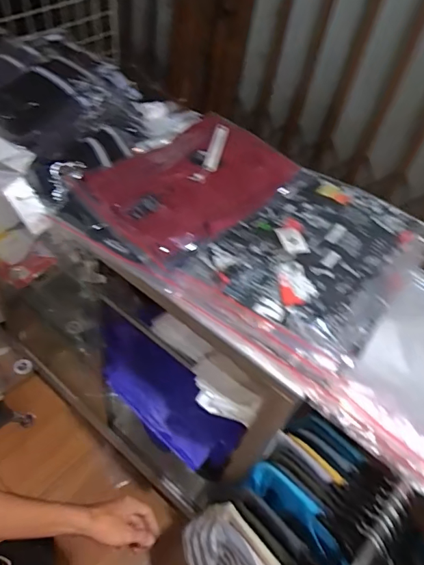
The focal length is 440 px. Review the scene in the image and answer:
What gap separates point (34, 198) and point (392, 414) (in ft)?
2.44

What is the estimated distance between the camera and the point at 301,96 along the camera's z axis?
1966mm

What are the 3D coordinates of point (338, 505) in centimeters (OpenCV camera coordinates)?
(23.3, 41.4, 83.9)

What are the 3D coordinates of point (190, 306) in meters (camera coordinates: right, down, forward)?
(-0.035, 0.038, 0.692)

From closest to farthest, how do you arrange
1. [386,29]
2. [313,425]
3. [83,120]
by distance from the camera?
[83,120] < [313,425] < [386,29]

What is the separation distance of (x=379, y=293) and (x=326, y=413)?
0.24 metres

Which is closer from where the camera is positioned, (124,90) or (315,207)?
(315,207)

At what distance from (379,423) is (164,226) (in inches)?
19.43

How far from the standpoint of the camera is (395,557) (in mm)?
798

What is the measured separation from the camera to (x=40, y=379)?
1.58 metres

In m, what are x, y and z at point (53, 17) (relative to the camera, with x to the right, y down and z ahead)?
(-0.472, -0.788, 1.294)

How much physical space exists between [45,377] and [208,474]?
75.7 centimetres

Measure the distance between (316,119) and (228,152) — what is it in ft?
3.83

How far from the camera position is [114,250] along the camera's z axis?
0.73 metres

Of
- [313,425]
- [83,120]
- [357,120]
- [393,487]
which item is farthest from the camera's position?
[357,120]

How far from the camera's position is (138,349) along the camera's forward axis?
1176 mm

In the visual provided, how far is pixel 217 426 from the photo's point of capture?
99.4 centimetres

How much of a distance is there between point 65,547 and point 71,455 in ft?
1.09

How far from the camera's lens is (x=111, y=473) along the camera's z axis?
60.75 inches

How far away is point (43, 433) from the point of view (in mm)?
1556

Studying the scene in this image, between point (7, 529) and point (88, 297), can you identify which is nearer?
point (7, 529)

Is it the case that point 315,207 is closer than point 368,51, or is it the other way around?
point 315,207

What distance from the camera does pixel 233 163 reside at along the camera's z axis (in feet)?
2.76
